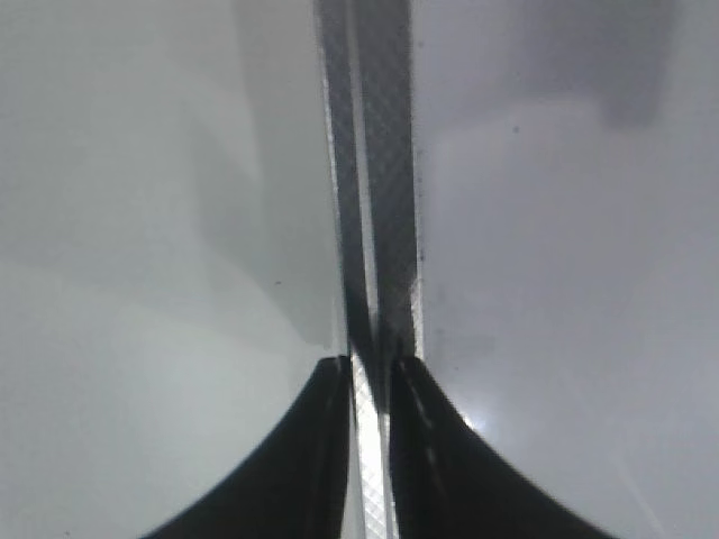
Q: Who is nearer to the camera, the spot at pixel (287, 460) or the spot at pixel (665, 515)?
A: spot at pixel (287, 460)
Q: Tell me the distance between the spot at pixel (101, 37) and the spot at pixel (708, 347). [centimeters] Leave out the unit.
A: 15
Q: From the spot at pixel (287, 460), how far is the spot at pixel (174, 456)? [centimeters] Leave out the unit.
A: 8
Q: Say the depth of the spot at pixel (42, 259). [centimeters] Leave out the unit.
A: 12
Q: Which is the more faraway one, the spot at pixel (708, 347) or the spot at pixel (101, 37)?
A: spot at pixel (708, 347)
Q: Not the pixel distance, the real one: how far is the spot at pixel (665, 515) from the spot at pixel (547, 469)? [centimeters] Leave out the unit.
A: 4
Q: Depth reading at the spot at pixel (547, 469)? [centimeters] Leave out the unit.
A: 14
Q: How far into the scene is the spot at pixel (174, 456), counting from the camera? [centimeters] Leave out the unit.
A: 14
